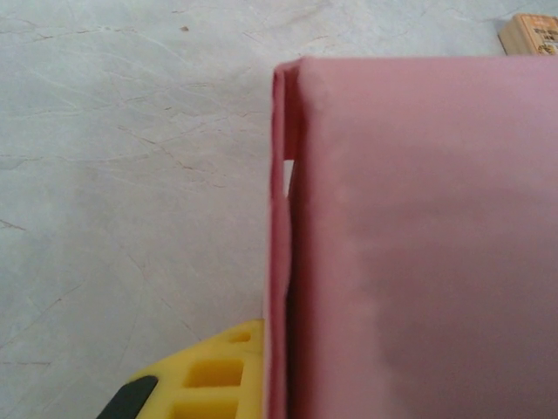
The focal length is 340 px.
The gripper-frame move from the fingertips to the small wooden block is 14 centimetres to the right, 8 centimetres up and 15 centimetres forward.
